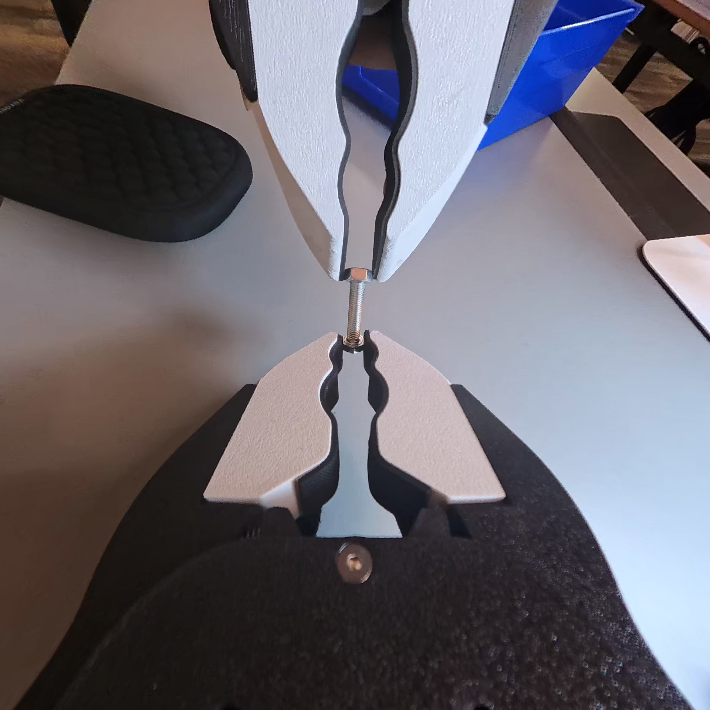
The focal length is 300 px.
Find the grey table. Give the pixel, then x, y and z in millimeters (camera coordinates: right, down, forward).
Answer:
[538,307], at (149, -39, 243)

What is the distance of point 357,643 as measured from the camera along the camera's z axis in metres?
0.041

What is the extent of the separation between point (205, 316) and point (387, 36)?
0.540 ft

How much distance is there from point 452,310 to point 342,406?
0.375 feet

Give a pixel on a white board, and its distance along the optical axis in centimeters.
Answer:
[683,276], 28.6 centimeters

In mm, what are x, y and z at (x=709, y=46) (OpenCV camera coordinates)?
(1461, -1275, 1229)

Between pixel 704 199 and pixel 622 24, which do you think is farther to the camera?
pixel 704 199

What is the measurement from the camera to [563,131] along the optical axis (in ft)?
1.292

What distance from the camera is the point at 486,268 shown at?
0.831 feet

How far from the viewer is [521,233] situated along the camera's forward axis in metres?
0.282

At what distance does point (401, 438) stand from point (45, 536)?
16.7 centimetres

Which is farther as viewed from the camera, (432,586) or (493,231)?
(493,231)

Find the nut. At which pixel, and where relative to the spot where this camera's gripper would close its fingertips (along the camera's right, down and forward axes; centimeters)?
(357,274), offset (0.1, -2.2, -3.3)

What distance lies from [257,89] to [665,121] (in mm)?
2416

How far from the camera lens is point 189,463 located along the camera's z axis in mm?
71

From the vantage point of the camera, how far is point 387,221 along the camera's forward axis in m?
0.096

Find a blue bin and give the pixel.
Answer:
(557, 57)

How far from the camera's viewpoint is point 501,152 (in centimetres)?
34.3

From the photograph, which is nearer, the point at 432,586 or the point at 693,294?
the point at 432,586

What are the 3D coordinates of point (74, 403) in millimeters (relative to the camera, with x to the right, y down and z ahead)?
(-147, 25, 156)

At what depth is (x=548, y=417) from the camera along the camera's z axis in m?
0.199

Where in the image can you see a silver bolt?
(353,307)
